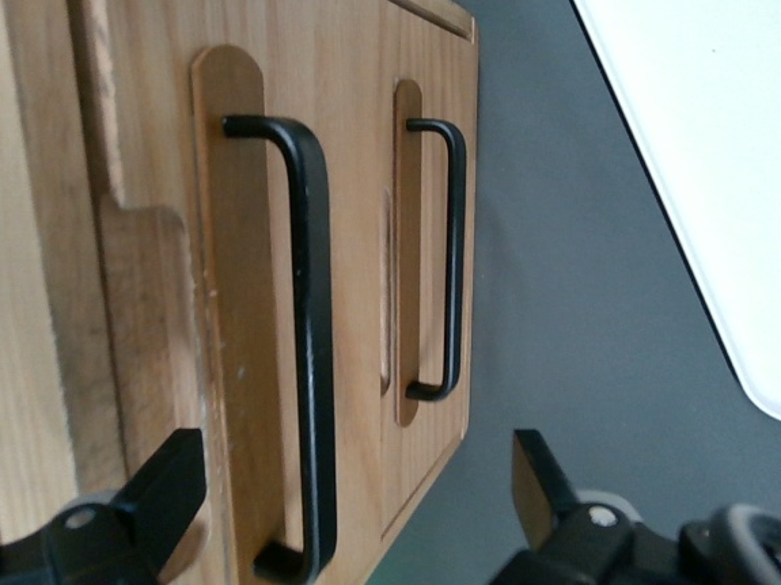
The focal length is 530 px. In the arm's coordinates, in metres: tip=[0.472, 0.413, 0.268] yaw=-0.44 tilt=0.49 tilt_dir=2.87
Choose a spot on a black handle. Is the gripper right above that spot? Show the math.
Black handle: at (277, 563)
Going straight down, the gripper lands at: (548, 256)
Gap right in the picture ~ -0.041 m
Gap up in the picture ~ -0.067 m
Picture right, in the arm's axes = (cos(yaw), sin(yaw)) = (cos(-0.44), sin(-0.44)) = (0.905, -0.426)
Picture up, in the arm's axes = (-sin(yaw), cos(yaw)) = (0.426, 0.905)
Move = gap right * picture right + gap up * picture up = -0.041 * (0.905, -0.426) + (-0.067) * (0.426, 0.905) = (-0.066, -0.043) m
Goal = tip + move = (0.472, 0.413) + (-0.066, -0.043) = (0.406, 0.370) m
Length of the move = sqrt((-0.066)**2 + (-0.043)**2) = 0.079 m
Lined up (within 0.02 m)? 0.079 >= 0.02, so no
